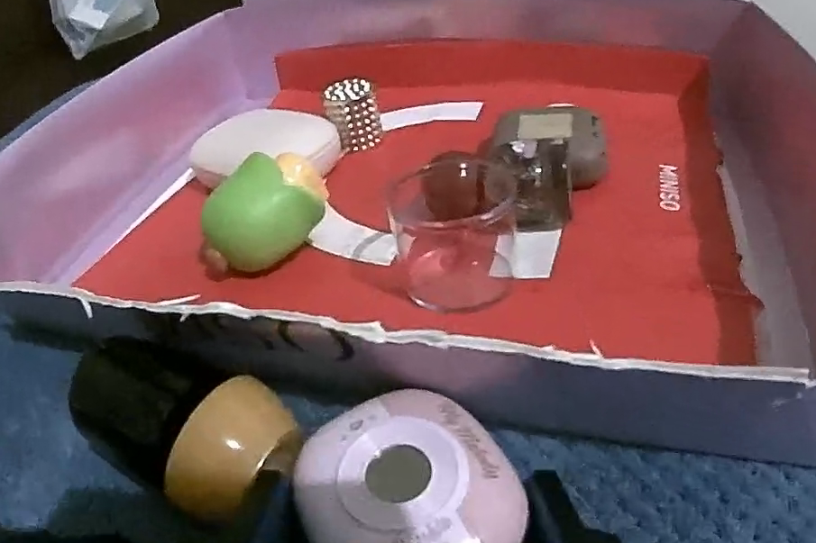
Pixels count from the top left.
A tool is carried from the pale pink round gadget seen at (411, 504) straight over to the green toy seen at (266, 207). Does it head right or left in the picture? left
With a dark bar growing down from the image's top, would the green toy seen at (266, 207) stay uncovered longer than the pale pink round gadget seen at (411, 504)? no
Moving the green toy seen at (266, 207) away from the photo's centre by pushing: which side is the pusher on, right or left? right
